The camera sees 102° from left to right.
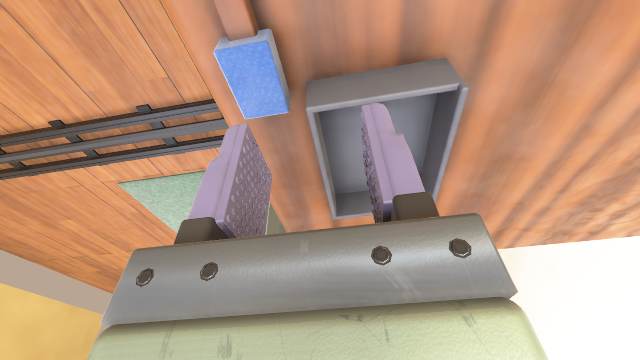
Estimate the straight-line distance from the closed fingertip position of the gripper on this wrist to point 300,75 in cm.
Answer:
8.3

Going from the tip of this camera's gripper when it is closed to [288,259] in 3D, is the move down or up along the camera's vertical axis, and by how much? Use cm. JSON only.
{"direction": "down", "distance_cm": 3.7}

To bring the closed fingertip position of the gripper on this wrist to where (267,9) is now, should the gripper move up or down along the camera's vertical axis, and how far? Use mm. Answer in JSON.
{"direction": "up", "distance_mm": 85}

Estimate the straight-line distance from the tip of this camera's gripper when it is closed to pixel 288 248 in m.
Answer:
0.072

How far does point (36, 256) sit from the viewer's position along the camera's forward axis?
7.471 feet

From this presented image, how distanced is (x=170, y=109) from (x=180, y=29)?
3.809ft

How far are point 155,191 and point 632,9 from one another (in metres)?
1.901

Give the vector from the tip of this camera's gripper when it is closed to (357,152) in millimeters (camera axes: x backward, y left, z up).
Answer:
(-112, -39, 8)

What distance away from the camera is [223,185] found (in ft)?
0.313

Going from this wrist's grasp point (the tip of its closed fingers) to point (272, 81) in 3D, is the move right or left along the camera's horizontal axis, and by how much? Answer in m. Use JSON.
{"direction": "left", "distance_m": 0.026}

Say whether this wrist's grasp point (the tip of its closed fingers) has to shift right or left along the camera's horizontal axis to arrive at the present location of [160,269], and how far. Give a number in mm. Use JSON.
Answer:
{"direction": "left", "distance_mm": 38}

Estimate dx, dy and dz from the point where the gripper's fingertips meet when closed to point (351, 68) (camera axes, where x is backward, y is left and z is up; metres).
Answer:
(-0.056, -0.027, 0.062)

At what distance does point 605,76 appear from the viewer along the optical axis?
0.196m

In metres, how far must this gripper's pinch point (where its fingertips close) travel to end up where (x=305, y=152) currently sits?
0.118

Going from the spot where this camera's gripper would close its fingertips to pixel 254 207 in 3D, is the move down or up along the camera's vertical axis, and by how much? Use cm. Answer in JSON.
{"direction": "down", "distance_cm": 2.9}

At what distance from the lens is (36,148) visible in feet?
4.327

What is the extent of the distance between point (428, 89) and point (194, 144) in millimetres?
1335

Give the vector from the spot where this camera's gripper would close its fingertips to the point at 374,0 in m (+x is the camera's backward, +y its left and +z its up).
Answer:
(-0.024, -0.037, 0.089)

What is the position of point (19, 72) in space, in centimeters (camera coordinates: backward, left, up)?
(-104.0, 119.3, 42.7)

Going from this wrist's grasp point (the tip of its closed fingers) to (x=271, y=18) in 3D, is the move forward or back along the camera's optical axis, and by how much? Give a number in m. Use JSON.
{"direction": "forward", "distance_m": 0.030}
